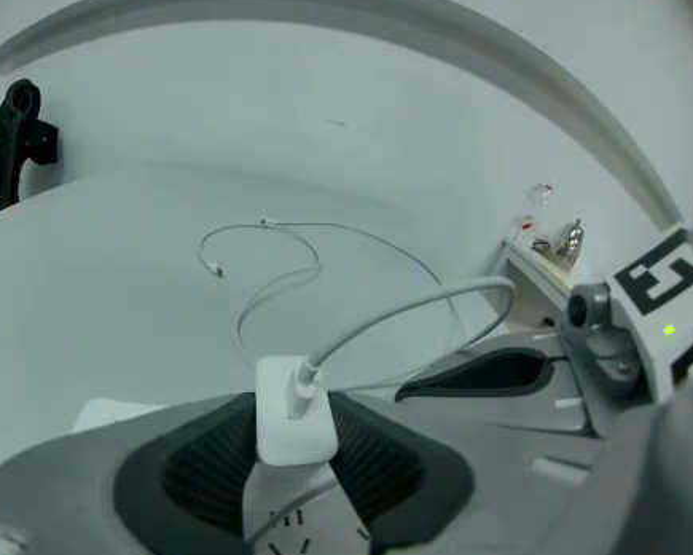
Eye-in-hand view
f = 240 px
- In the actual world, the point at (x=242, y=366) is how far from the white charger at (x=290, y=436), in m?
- Approximately 0.103 meters.
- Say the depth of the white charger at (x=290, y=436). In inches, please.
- Approximately 3.8 inches.
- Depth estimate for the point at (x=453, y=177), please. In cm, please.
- Approximately 96.6 centimeters.
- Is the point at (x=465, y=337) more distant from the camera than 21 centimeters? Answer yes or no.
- Yes.
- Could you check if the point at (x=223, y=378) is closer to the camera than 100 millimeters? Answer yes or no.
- No.
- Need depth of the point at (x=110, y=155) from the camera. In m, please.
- Approximately 0.771 meters.
